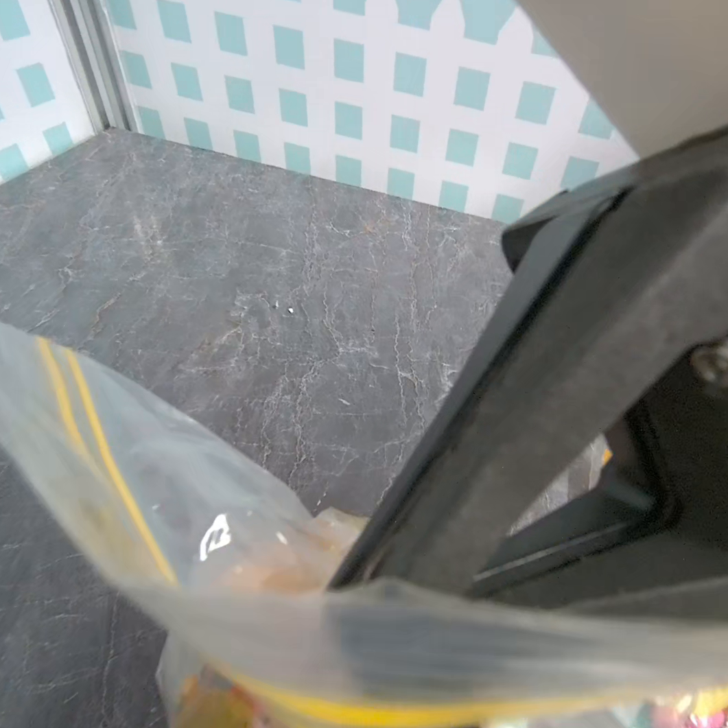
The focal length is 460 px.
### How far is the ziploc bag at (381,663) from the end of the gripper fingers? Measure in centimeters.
~2.6 centimeters

